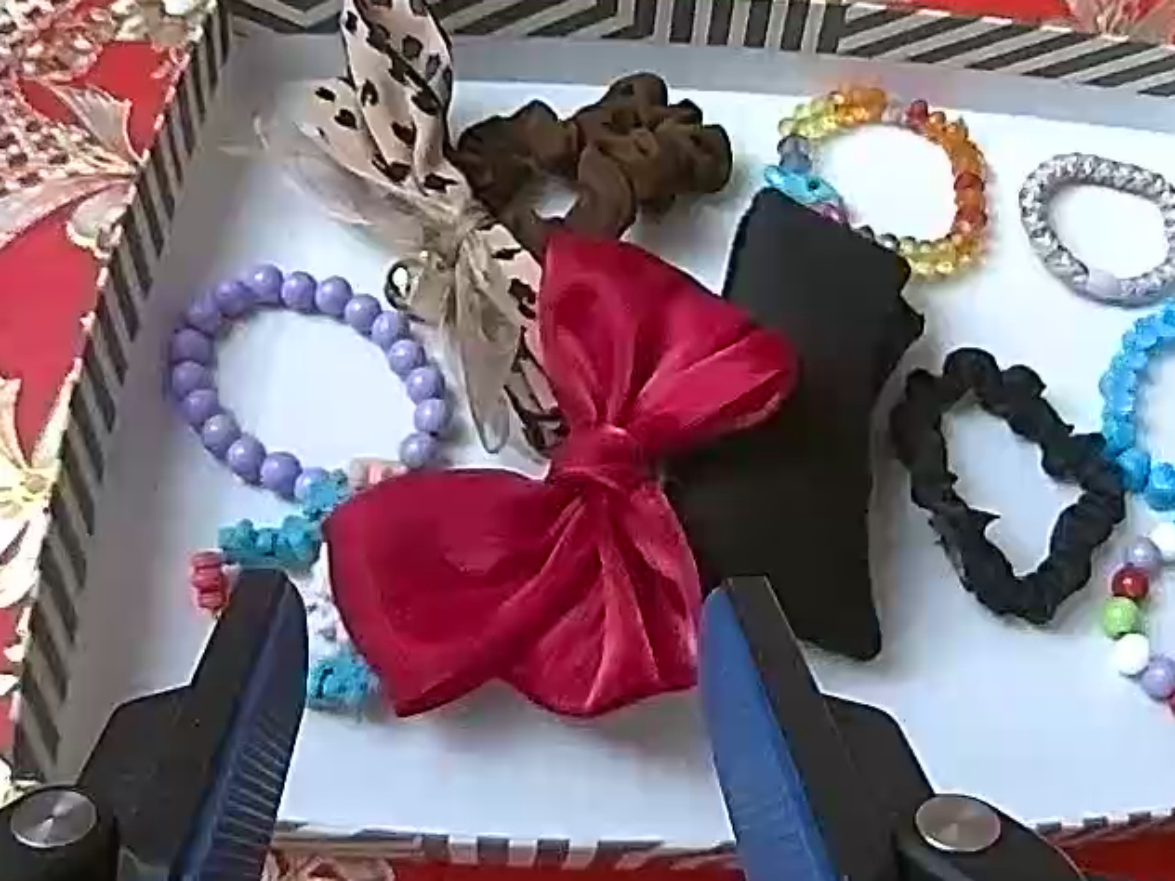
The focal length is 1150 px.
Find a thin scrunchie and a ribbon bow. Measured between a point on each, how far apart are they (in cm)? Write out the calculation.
Thin scrunchie: pixel (1012, 391), depth ≈ 26.7 cm
Ribbon bow: pixel (558, 584), depth ≈ 21.9 cm
Difference in the image plane ≈ 12.2 cm
Depth difference = 26.7 − 21.9 = 4.8 cm
Distance = √(difference in the image plane² + depth difference²) = √(12.2² + 4.8²) = 13.1 cm
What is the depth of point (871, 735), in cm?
9.1
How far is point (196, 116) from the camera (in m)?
0.299
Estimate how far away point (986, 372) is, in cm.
26.8
